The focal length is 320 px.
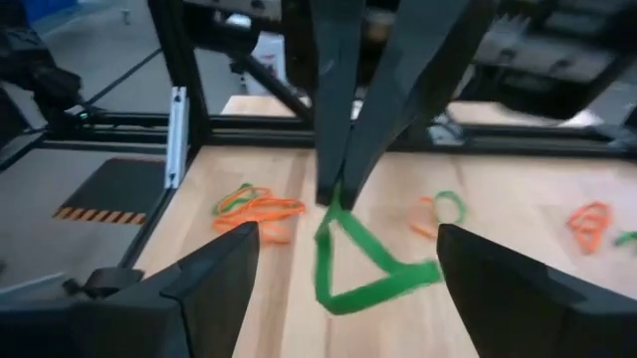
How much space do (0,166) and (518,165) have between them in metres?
2.424

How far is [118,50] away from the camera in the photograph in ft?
9.841

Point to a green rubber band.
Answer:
[363, 263]

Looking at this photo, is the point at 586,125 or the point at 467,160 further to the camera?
the point at 586,125

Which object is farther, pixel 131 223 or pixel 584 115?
pixel 131 223

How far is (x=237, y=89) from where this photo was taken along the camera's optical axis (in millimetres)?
2490

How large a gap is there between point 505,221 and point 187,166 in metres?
0.472

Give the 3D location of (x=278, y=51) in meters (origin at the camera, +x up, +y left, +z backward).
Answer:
(0.889, 0.278, -2.201)

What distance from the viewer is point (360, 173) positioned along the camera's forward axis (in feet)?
0.287

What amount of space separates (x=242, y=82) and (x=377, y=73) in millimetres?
2628

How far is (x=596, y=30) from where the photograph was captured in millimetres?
117

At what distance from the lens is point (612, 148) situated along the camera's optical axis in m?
0.535

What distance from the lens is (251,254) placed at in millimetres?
96

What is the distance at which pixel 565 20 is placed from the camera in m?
0.118

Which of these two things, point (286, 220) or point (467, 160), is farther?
point (467, 160)

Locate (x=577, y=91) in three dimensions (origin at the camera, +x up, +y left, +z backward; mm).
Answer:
(37, -107, -132)

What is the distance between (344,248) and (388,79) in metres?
0.321

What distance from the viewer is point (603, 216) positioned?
0.435m
